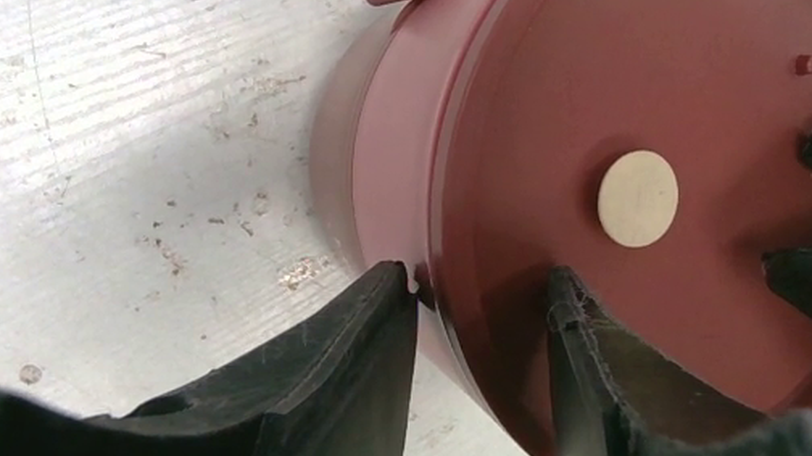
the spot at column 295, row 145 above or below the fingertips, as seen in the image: Above
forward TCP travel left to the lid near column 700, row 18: 50 millimeters
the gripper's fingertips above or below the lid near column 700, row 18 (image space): Below
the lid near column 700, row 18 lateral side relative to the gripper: Right
